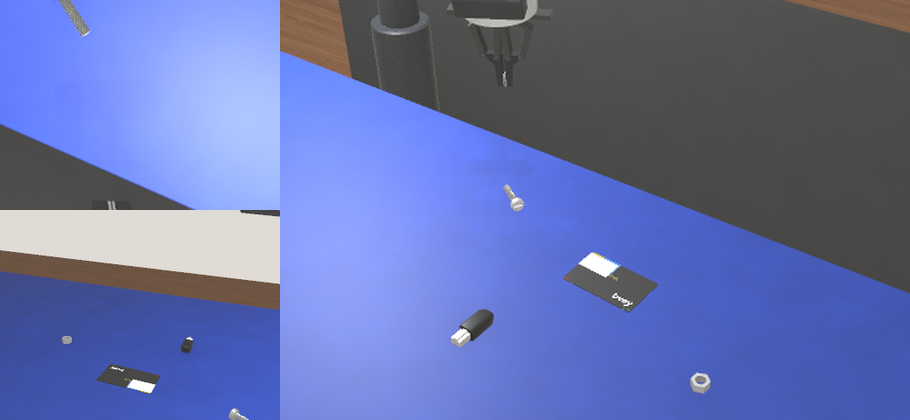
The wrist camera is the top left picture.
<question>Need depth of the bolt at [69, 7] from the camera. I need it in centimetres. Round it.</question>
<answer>Approx. 23cm</answer>
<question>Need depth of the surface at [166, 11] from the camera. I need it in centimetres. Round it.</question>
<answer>Approx. 25cm</answer>
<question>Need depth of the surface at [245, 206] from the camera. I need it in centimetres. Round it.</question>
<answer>Approx. 33cm</answer>
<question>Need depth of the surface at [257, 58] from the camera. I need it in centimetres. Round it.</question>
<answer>Approx. 28cm</answer>
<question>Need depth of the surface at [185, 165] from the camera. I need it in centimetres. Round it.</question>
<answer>Approx. 30cm</answer>
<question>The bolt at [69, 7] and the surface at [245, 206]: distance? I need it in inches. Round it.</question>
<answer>Approx. 9in</answer>
